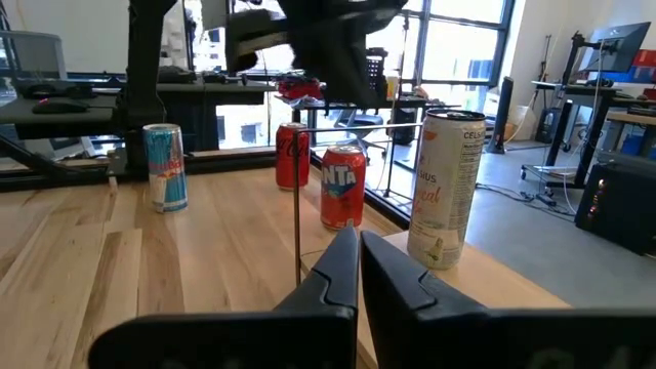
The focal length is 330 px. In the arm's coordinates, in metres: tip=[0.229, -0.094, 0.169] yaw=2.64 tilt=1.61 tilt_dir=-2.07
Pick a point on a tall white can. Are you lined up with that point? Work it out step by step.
Tall white can: at (447, 190)
Where the gripper would land if lowered vertically: below the picture
Error right in the picture ≈ 0.097 m
Error up in the picture ≈ 0.192 m
Picture right, in the arm's axes = (cos(yaw), sin(yaw)) = (cos(2.64), sin(2.64)) = (-0.877, 0.481)
Picture up, in the arm's axes = (-sin(yaw), cos(yaw)) = (-0.481, -0.877)
Move = error right × picture right + error up × picture up = 0.097 × (-0.877, 0.481) + 0.192 × (-0.481, -0.877) = (-0.177, -0.122) m
Goal = tip + move = (0.229, -0.094) + (-0.177, -0.122) = (0.052, -0.216) m
Distance to move = √((-0.177)² + (-0.122)²) = 0.215 m
Lined up (within 0.02 m)? 0.215 ≥ 0.02, so no
